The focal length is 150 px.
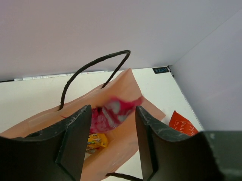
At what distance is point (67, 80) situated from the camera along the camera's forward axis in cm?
50.6

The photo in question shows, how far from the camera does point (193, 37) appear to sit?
0.624 meters

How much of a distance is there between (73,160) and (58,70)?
441 mm

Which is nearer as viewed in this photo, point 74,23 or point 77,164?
point 77,164

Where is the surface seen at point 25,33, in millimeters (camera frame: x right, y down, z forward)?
(-202, -128, 320)

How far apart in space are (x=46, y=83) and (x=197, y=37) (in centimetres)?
62.9

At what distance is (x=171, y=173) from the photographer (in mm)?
58

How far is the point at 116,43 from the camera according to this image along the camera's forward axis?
1.538 ft

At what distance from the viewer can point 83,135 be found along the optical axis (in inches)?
4.77

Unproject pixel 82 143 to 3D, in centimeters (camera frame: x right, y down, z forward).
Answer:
(-2.9, 4.2, 11.9)

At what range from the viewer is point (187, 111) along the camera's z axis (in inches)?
27.46

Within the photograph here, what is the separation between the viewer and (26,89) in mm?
433

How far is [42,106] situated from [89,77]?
0.188 m

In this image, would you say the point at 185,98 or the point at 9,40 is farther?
the point at 185,98

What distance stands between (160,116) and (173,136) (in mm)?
188

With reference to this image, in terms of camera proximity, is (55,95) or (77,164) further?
(55,95)

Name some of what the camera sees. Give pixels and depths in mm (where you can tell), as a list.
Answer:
- yellow packet (96, 141): 416 mm
- candy packet (113, 113)

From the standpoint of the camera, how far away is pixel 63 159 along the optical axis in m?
0.078
